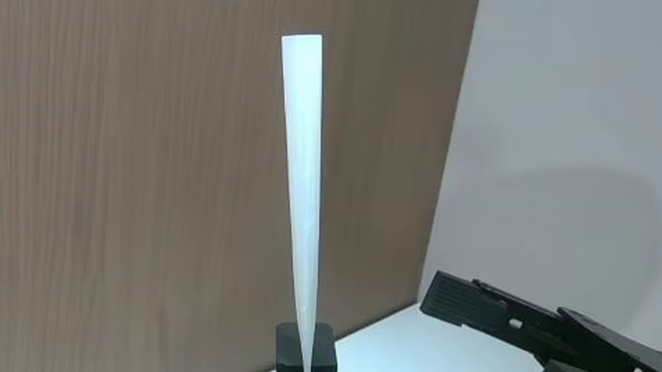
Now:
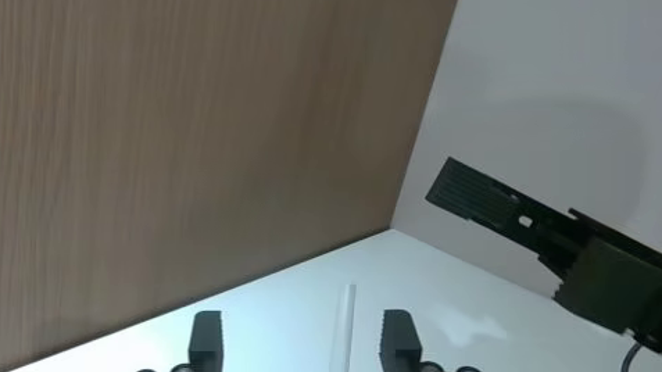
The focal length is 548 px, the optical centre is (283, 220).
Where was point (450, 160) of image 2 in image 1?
[438, 273]
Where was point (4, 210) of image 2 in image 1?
[45, 318]
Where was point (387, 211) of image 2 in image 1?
[413, 284]
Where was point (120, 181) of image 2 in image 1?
[150, 282]
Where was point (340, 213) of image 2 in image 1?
[365, 291]
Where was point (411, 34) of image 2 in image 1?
[420, 118]
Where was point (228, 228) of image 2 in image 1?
[254, 316]
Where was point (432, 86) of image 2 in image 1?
[446, 163]
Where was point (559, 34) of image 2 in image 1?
[564, 108]
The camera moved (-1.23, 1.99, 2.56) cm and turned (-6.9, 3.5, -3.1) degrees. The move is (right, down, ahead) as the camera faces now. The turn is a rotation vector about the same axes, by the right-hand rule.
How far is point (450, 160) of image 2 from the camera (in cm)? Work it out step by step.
In image 1: (438, 273)
Lens distortion: small
Corrected for the turn = (438, 273) rotated by (6.9, -3.5, 3.1) degrees = (400, 214)
Parallax in y = 214 - 160 = 54 px
Pixels from centre = 214 - 220 = -6 px
Depth = (focal length * move down - pixels from centre * move ahead) / parallax = (548 * 1.99 - (-6) * 2.56) / 54 = (1090.52 - (-15.36)) / 54 = 1105.88 / 54 = 20.5 cm
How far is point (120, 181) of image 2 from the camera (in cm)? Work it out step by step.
In image 1: (150, 282)
Lens distortion: small
Corrected for the turn = (150, 282) rotated by (6.9, -3.5, 3.1) degrees = (113, 208)
Parallax in y = 208 - 181 = 27 px
Pixels from centre = 208 - 220 = -12 px
Depth = (focal length * move down - pixels from centre * move ahead) / parallax = (548 * 1.99 - (-12) * 2.56) / 27 = (1090.52 - (-30.72)) / 27 = 1121.24 / 27 = 41.5 cm
